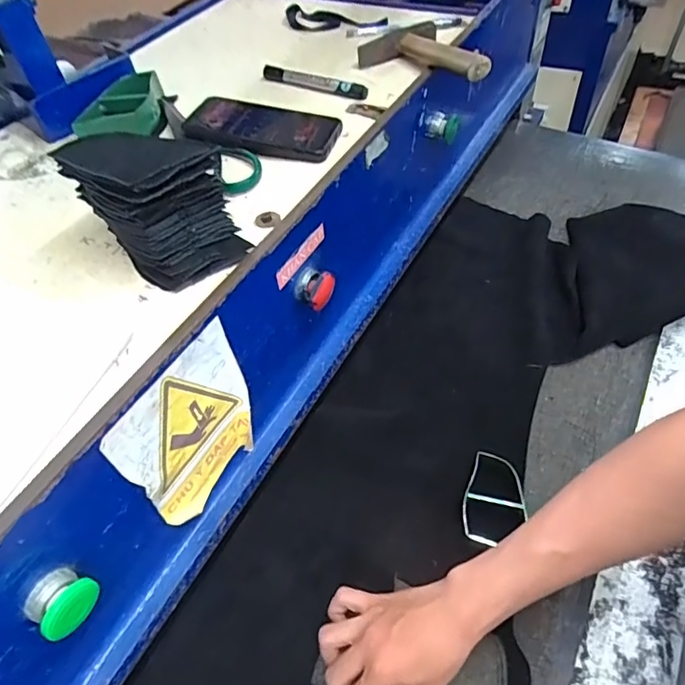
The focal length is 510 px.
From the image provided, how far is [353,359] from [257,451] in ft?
0.680

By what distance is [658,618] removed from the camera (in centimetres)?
52.7

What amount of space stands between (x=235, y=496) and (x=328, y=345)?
0.656 ft

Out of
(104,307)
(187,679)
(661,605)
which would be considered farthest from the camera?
(661,605)

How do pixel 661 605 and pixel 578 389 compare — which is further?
pixel 578 389

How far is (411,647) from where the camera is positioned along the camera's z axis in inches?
16.17

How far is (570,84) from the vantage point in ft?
5.129

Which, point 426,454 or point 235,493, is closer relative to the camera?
point 235,493

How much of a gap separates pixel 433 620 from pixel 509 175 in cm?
80.2

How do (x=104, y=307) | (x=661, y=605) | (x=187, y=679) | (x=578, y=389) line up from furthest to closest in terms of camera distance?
(x=578, y=389) > (x=661, y=605) > (x=187, y=679) > (x=104, y=307)

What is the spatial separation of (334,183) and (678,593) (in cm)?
56.0

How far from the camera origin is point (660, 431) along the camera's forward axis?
0.390 m

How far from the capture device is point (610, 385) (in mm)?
670

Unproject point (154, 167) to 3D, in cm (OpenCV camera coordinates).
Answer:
(-13.2, -12.3, 35.7)

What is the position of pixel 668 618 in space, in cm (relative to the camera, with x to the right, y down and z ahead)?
(33.9, 28.7, 52.8)

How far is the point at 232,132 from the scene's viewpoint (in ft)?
1.733

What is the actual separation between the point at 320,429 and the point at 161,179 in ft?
1.188

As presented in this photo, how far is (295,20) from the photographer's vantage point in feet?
2.354

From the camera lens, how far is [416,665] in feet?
1.333

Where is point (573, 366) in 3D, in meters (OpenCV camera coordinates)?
(0.313, 0.033, 0.689)

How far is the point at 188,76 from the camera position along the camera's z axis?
0.658 m

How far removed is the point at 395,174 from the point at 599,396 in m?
0.389

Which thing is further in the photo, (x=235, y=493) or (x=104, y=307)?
(x=235, y=493)
